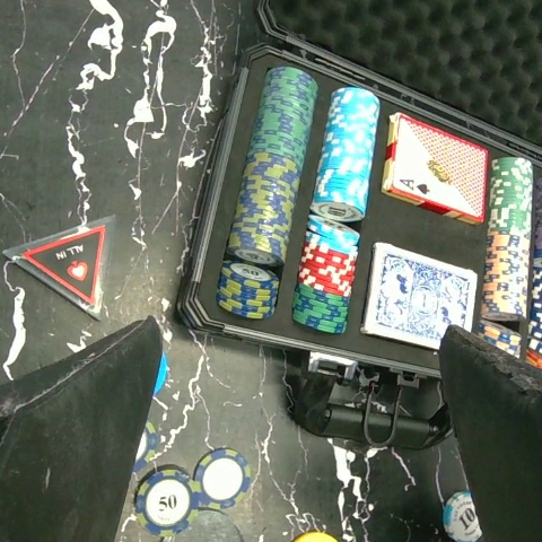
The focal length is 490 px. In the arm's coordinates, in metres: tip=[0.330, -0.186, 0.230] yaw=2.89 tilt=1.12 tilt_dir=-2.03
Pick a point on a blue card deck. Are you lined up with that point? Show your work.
Blue card deck: pixel (420, 299)
Going straight down, the gripper lands at: (178, 356)
Error right in the image ≈ 0.161 m
Error up in the image ≈ 0.041 m
Image right, in the arm's axes = (cos(yaw), sin(yaw)) = (cos(2.89), sin(2.89)) = (-0.969, 0.249)
Image up, in the arm's axes = (-sin(yaw), cos(yaw)) = (-0.249, -0.969)
Move = error right · image right + error up · image up = 0.161 · (-0.969, 0.249) + 0.041 · (-0.249, -0.969) = (-0.166, 0.000) m
New position = tip + move = (0.330, -0.186) + (-0.166, 0.000) = (0.164, -0.186) m
Distance to move = √((-0.166)² + 0.000²) = 0.166 m
Lined up (within 0.02 m)? 0.166 ≥ 0.02, so no
